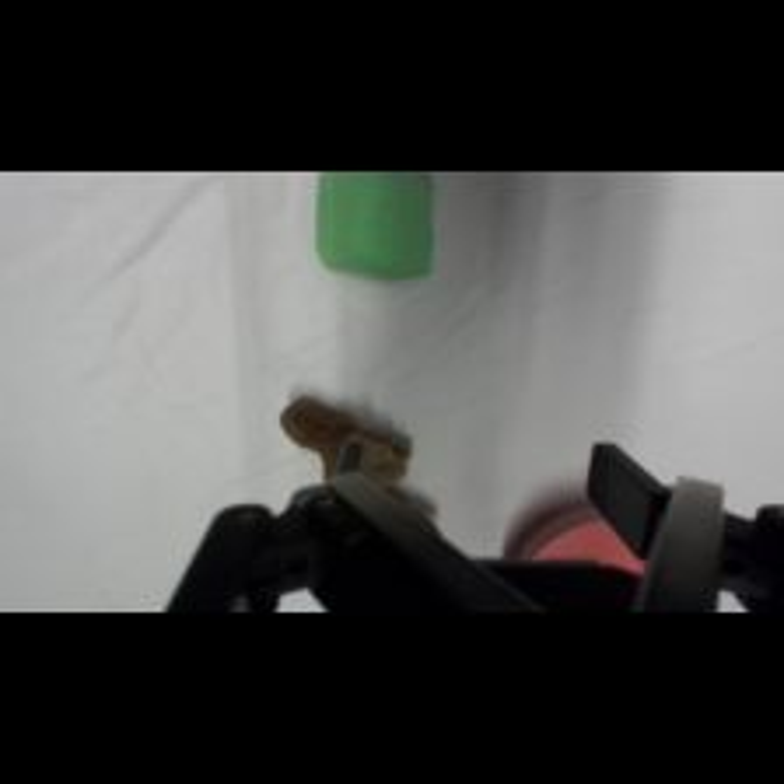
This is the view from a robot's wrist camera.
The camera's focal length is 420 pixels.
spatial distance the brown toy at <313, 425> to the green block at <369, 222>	18.3cm
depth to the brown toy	39.2cm
